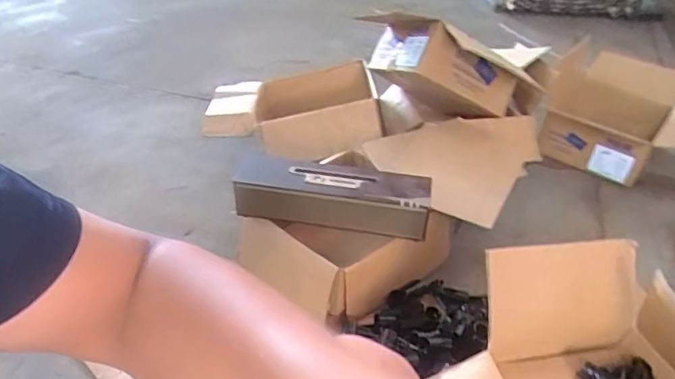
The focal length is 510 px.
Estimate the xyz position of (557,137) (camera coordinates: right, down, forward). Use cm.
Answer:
(62.3, -14.8, 143.8)

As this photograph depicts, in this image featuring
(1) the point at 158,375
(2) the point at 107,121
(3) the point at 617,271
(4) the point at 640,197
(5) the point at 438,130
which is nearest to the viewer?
(1) the point at 158,375

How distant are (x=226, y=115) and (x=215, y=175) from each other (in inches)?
8.21

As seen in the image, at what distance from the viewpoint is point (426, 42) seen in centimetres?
129.3

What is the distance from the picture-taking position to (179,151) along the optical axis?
5.027 ft

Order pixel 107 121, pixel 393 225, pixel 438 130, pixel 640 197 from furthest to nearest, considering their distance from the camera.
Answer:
pixel 107 121
pixel 640 197
pixel 438 130
pixel 393 225

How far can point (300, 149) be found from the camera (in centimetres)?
140.3

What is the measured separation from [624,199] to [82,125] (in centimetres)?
174.5

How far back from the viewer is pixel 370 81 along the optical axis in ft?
5.030

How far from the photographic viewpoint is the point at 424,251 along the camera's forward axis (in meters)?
0.994

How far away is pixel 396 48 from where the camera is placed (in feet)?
4.635

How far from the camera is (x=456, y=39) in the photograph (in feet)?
4.272

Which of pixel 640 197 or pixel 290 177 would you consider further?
pixel 640 197

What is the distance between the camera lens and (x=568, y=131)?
1.431 meters

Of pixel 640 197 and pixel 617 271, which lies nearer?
pixel 617 271

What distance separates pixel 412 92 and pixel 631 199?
0.665 metres

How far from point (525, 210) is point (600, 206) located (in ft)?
0.603

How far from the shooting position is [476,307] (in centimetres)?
96.1

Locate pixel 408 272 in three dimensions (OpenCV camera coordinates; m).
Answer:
(0.145, 0.170, 1.032)

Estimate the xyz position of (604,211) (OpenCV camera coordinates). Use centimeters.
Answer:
(67.7, 5.6, 128.5)

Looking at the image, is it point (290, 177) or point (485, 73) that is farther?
point (485, 73)

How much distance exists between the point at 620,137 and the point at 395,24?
70.8 centimetres

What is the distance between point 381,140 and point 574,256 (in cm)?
60.0
